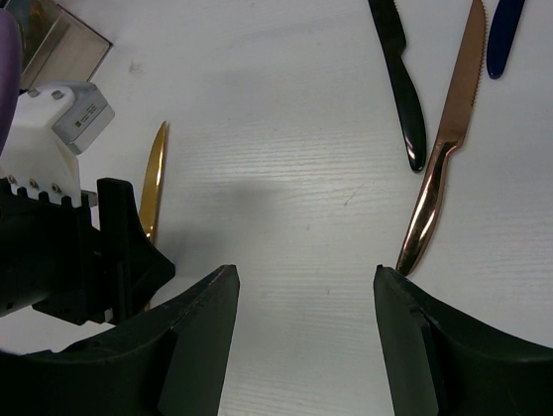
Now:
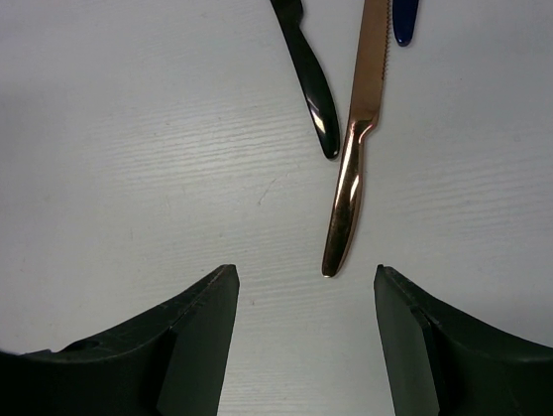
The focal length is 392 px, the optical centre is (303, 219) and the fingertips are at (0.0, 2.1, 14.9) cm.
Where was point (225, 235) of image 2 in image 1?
[312, 229]
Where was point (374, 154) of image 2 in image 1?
[456, 171]
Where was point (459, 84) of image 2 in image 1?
[545, 116]
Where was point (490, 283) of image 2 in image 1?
out of view
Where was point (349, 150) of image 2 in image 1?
[433, 166]
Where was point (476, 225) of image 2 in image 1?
[550, 246]
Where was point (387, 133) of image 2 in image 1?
[471, 153]
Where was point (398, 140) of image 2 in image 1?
[481, 161]
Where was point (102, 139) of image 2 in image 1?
[219, 137]
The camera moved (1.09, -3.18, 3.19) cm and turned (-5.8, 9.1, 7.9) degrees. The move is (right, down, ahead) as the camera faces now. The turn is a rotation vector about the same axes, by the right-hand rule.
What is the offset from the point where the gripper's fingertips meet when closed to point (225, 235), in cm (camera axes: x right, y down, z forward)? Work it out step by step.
Match in image 1: (312, 229)
Lens distortion: small
With the camera's turn undone = (312, 229) rotated by (5.8, -9.1, -7.9) degrees = (248, 192)
Parallax in y = 192 − 235 = -43 px
Pixels from centre = 192 − 219 = -27 px
Depth = (focal length × move down − pixels from centre × move ahead) / parallax = (392 × (-3.18) − (-27) × 3.19) / (-43) = (-1246.56 − (-86.13)) / (-43) = -1160.43 / (-43) = 27.0 cm
Right of the camera = (x − centre x) × depth / focal length = (225 − 303) × 27.0 / 392 = -5.4 cm
Down from the camera = (y − centre y) × depth / focal length = (235 − 219) × 27.0 / 392 = 1.1 cm
From the fingertips = (right, down, depth) − fingertips = (-5.4, 1.1, 27.0) − (0.0, 2.1, 14.9) = (-5.4, -1.0, 12.1) cm
Would closing now pinch that exact spot? no
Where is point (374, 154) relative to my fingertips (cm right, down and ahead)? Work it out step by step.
Match in image 1: (456, 171)
Lens distortion: small
With the camera's turn undone = (456, 171) rotated by (5.8, -9.1, -7.9) degrees = (380, 117)
Parallax in y = 117 − 154 = -37 px
Pixels from centre = 117 − 219 = -102 px
Depth = (focal length × move down − pixels from centre × move ahead) / parallax = (392 × (-3.18) − (-102) × 3.19) / (-37) = (-1246.56 − (-325.38)) / (-37) = -921.18 / (-37) = 24.9 cm
Right of the camera = (x − centre x) × depth / focal length = (374 − 303) × 24.9 / 392 = 4.5 cm
Down from the camera = (y − centre y) × depth / focal length = (154 − 219) × 24.9 / 392 = -4.1 cm
From the fingertips = (right, down, depth) − fingertips = (4.5, -4.1, 24.9) − (0.0, 2.1, 14.9) = (4.5, -6.2, 10.0) cm
Would closing now pinch that exact spot? no
